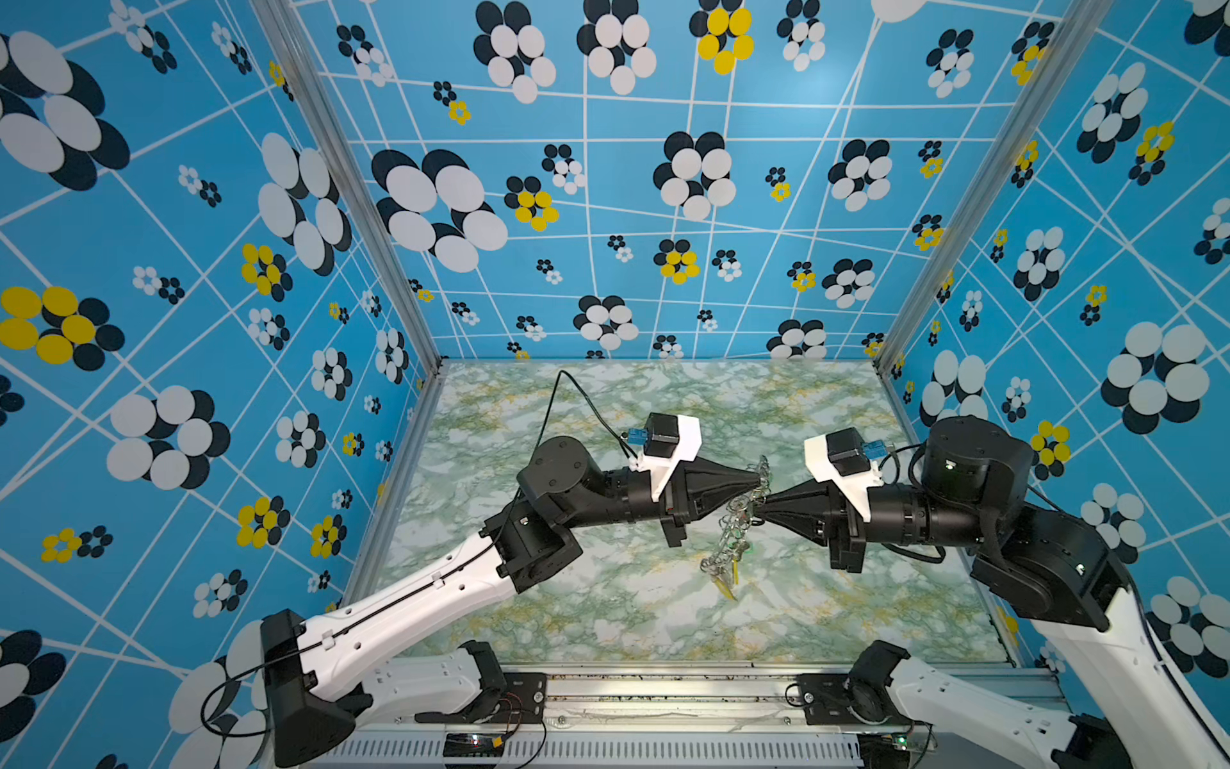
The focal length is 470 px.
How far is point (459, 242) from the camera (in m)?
1.000
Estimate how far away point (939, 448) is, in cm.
39.0
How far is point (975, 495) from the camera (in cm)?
39.2
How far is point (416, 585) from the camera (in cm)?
44.1
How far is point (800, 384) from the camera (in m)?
1.176
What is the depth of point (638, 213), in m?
0.963
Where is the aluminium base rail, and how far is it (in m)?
(601, 719), 0.733 m
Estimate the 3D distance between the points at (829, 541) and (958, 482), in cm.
13.9
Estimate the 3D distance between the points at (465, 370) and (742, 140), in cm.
82.1
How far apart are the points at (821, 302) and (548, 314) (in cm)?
65.9
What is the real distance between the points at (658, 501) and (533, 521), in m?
0.136
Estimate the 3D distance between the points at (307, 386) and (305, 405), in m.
0.033
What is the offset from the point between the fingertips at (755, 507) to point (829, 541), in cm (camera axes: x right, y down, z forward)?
7.1, 3.1, -1.8
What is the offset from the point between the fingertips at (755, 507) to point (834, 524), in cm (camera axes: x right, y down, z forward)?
6.3, 0.5, -4.9
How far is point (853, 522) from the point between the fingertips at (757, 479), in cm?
9.5
